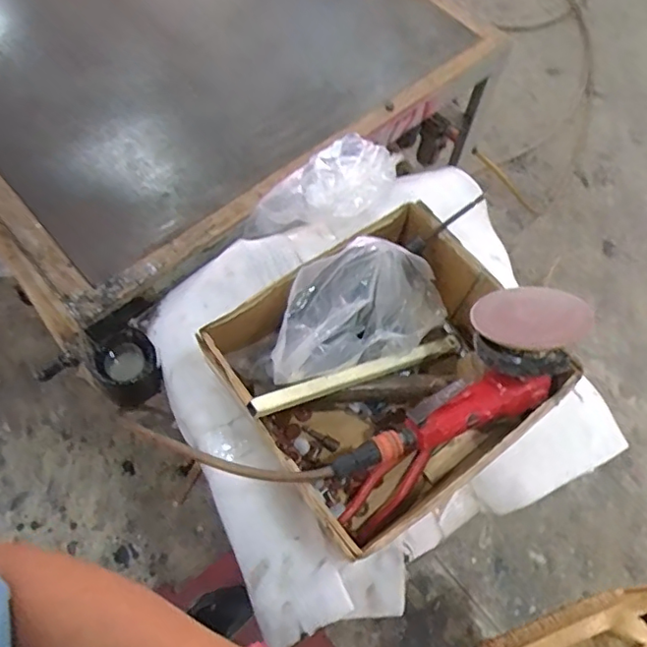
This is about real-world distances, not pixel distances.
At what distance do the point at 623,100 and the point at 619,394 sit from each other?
1.011 metres

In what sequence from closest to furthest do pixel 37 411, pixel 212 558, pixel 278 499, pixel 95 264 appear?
pixel 278 499 → pixel 95 264 → pixel 212 558 → pixel 37 411

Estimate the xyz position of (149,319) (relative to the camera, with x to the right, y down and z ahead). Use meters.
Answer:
(-0.242, -0.006, 0.800)

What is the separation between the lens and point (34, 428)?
141.9cm

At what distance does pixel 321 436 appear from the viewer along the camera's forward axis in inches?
27.23

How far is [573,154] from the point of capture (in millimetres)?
1795

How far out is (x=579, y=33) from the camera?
6.545 ft

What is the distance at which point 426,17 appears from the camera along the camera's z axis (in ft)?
3.345

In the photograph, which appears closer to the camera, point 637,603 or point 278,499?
point 278,499

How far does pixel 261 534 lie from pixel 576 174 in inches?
61.65

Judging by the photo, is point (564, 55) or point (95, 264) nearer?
point (95, 264)

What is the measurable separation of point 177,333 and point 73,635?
48.2 cm

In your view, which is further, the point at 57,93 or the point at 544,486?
the point at 57,93

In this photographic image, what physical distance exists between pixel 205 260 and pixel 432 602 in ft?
3.063

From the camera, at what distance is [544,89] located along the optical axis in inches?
74.66

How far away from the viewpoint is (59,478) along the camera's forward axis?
54.69 inches

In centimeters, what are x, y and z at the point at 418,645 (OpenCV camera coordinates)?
(20.5, 69.7, 124.2)

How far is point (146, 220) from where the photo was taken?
2.784 feet

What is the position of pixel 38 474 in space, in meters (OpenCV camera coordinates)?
(-0.694, 0.368, 1.400)

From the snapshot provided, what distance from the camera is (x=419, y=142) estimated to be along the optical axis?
1440mm

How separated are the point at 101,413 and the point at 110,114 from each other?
85.0cm

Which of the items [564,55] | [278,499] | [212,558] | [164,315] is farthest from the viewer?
[564,55]

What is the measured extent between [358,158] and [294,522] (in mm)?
484
